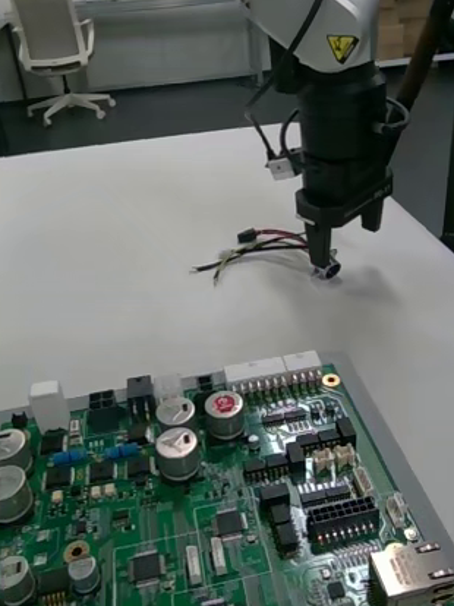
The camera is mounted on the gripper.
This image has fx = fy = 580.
Measured from the camera, the closer of the surface at (369, 592) and the surface at (428, 334) is the surface at (369, 592).
The camera sees the surface at (311, 372) at a depth of 11 in.
The distance between the lens and the surface at (27, 265) is 30 in.
The surface at (438, 562) sits 8 in from the camera.
The camera is separated from the surface at (403, 290) by 25 in.
